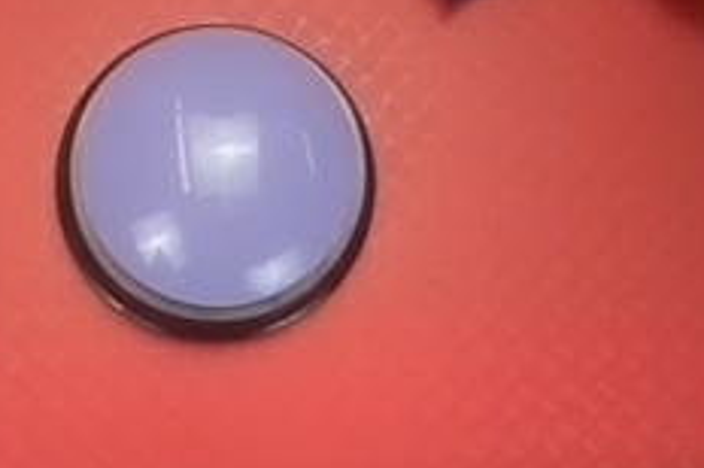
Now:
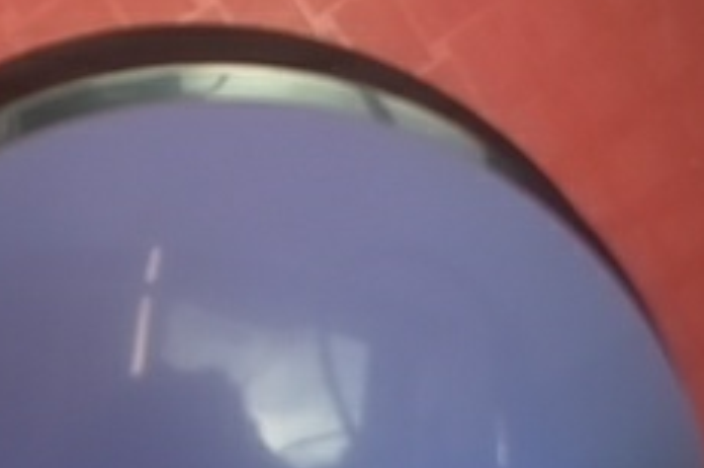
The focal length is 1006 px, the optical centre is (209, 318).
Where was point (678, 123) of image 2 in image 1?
[352, 25]
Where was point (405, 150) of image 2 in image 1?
[232, 37]
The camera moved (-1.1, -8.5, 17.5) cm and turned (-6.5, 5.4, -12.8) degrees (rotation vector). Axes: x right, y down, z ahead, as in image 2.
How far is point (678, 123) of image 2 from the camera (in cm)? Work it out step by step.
In image 1: (352, 25)
Lens distortion: too large to triangulate
Depth by eye ~ 9.7 cm
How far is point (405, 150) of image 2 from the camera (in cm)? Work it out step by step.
In image 1: (232, 37)
Lens distortion: small
With the camera's turn undone = (232, 37) rotated by (6.5, -5.4, 12.8) degrees = (214, -87)
Parallax in y = -87 - 150 = -237 px
Pixels from centre = -87 - 318 = -405 px
Depth = (focal length * move down - pixels from centre * move ahead) / parallax = (1006 * (-8.5) - (-405) * 17.5) / (-237) = (-8551 - (-7087.5)) / (-237) = -1463.5 / (-237) = 6.2 cm
